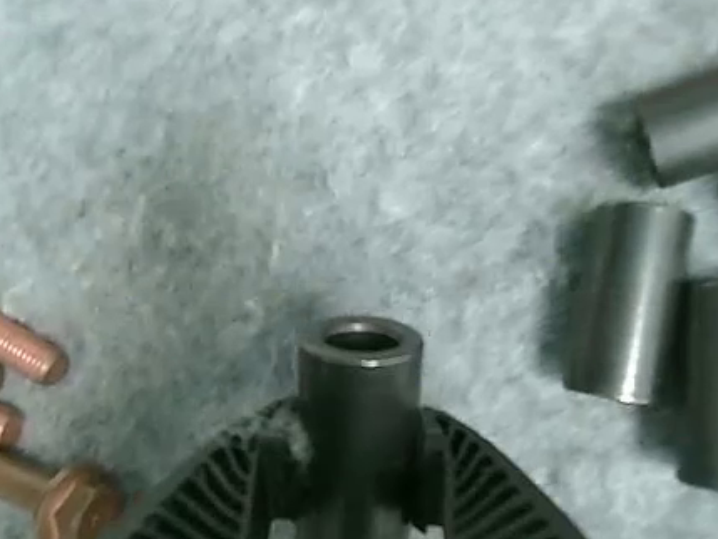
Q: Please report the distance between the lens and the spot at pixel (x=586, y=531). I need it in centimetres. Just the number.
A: 13.8
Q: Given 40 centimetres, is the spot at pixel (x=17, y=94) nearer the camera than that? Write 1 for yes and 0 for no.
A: 1
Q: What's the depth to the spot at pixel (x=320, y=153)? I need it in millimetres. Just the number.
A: 170
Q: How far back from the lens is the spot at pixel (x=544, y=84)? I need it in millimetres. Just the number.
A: 154
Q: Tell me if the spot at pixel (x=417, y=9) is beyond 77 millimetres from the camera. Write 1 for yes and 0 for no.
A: 1
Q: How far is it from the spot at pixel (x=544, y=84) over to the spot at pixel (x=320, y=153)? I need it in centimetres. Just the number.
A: 5.1
